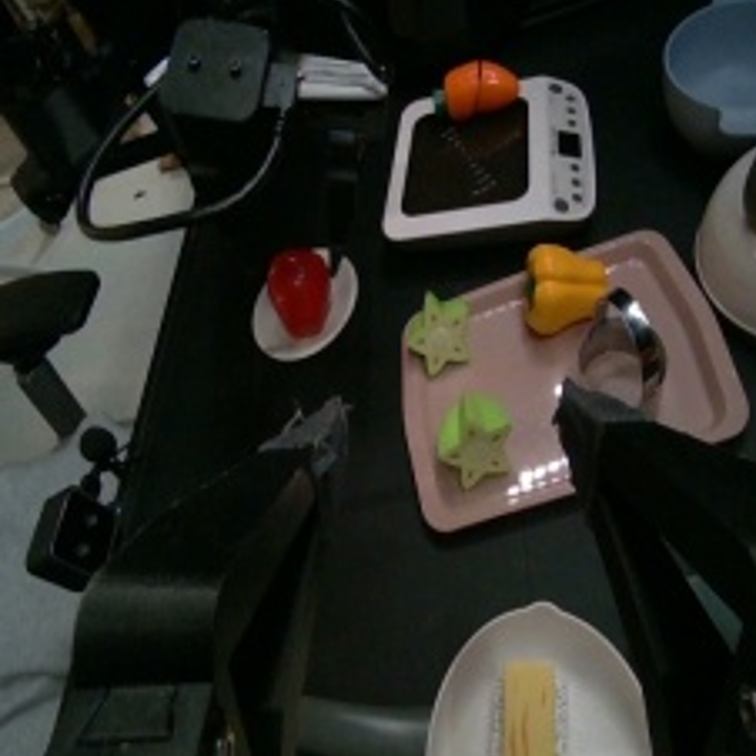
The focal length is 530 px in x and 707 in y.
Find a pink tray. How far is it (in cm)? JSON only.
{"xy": [670, 396], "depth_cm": 34.5}
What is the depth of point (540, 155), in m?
0.444
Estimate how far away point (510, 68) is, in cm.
58.1
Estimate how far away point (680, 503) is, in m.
0.089
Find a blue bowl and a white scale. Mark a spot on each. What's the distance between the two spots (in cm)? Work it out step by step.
Blue bowl: pixel (744, 61), depth ≈ 45.4 cm
White scale: pixel (490, 155), depth ≈ 46.3 cm
Gap across the image ≈ 22.9 cm
Depth gap = 46.3 - 45.4 = 0.9 cm
Distance = √(gap across the image² + depth gap²) = √(22.9² + 0.9²) = 22.9 cm
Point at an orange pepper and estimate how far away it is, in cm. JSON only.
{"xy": [570, 282], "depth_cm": 37.7}
